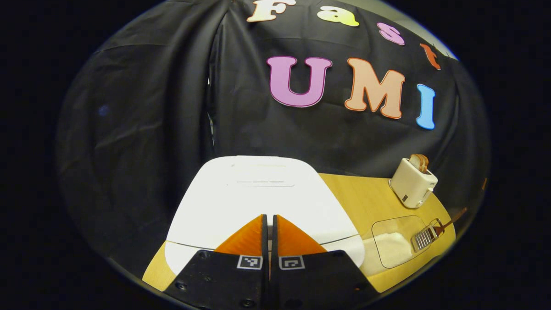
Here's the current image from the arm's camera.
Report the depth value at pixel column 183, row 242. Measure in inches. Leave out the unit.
4.2
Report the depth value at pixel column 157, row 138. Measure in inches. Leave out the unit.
15.2
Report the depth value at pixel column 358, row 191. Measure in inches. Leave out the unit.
19.6
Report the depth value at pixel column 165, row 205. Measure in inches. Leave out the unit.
16.9
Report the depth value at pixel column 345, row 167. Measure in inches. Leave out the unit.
26.9
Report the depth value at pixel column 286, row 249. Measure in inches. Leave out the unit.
3.3
